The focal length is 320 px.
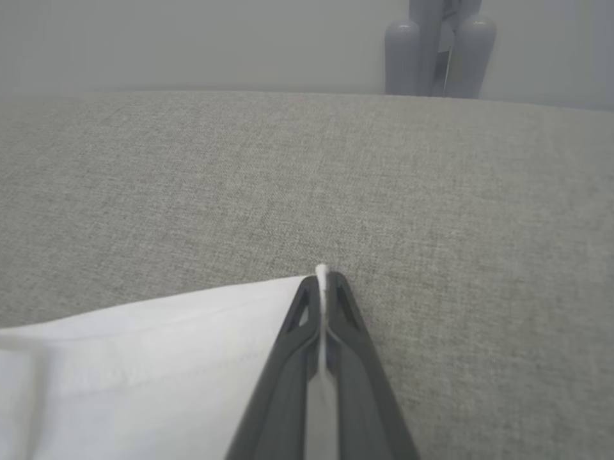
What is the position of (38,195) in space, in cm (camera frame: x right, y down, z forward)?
(-12.7, -1.6, 15.2)

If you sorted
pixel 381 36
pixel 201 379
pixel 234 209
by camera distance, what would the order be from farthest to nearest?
1. pixel 381 36
2. pixel 234 209
3. pixel 201 379

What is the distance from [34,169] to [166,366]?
0.138m

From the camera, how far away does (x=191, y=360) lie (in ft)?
0.317

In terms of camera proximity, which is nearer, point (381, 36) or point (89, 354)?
point (89, 354)

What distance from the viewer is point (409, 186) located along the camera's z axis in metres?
0.119

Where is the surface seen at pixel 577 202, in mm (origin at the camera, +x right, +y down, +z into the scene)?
(88, -9, 99)

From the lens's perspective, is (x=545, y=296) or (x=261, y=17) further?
(x=261, y=17)

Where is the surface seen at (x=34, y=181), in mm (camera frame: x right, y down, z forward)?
(-135, -24, 159)

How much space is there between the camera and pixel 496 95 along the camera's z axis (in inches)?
15.77

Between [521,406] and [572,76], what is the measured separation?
1.442 ft

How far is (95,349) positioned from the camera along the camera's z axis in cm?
10.4

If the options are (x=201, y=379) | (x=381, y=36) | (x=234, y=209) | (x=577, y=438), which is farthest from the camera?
(x=381, y=36)

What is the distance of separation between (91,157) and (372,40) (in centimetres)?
34.2

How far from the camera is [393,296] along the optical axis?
0.319 ft

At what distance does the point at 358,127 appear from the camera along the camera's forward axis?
14.6 cm

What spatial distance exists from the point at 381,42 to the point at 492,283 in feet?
1.225

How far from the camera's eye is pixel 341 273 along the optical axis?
10.4 cm

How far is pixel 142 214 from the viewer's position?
0.441 ft

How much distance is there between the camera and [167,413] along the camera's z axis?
0.089m

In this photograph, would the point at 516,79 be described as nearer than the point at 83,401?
No

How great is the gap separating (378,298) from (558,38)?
15.99 inches

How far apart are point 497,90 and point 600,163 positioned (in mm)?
352
